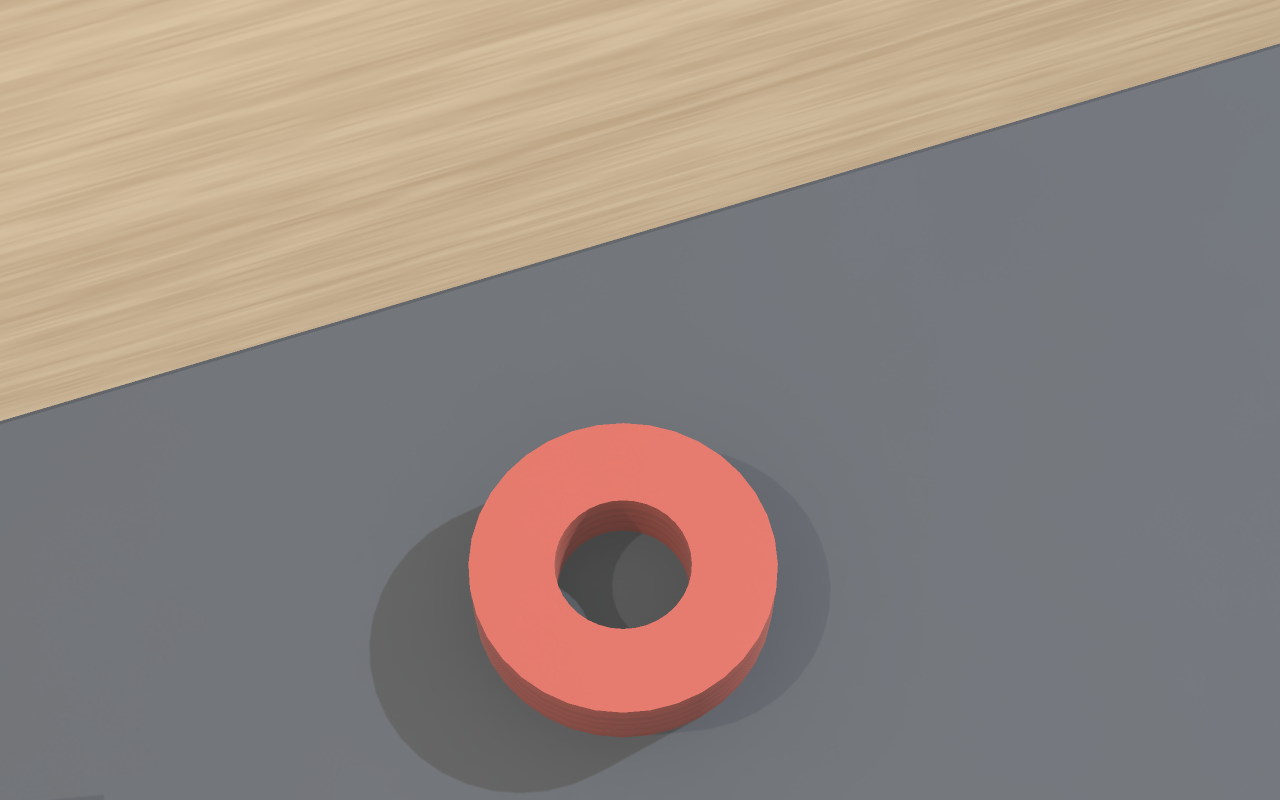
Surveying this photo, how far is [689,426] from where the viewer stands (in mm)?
581

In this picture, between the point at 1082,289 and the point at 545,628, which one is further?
the point at 1082,289

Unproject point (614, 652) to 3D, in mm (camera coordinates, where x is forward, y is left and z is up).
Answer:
(535, 6, -58)

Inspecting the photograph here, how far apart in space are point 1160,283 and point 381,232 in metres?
0.602

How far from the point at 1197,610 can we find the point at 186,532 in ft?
0.801

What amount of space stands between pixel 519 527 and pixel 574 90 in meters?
0.563

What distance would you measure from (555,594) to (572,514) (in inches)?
0.80

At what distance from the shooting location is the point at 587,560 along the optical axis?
565mm

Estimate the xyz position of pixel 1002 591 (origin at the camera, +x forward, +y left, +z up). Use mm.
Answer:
(562, -87, -46)

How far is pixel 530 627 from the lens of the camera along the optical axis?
538 millimetres

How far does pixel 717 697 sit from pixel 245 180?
576mm

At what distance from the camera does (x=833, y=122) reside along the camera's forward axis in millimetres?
1192

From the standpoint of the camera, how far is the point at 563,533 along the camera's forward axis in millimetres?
548

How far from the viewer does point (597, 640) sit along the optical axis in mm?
537

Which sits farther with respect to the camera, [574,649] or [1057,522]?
[1057,522]

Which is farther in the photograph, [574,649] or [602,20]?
[602,20]

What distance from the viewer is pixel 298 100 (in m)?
1.017

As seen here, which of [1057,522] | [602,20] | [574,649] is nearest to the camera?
[574,649]

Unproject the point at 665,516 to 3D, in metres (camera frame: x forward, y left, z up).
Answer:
(0.551, -0.006, -0.027)

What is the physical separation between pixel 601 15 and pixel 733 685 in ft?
1.789

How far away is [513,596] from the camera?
541 mm

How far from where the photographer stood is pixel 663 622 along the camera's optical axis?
539mm

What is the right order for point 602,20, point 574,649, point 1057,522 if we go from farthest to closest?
point 602,20
point 1057,522
point 574,649
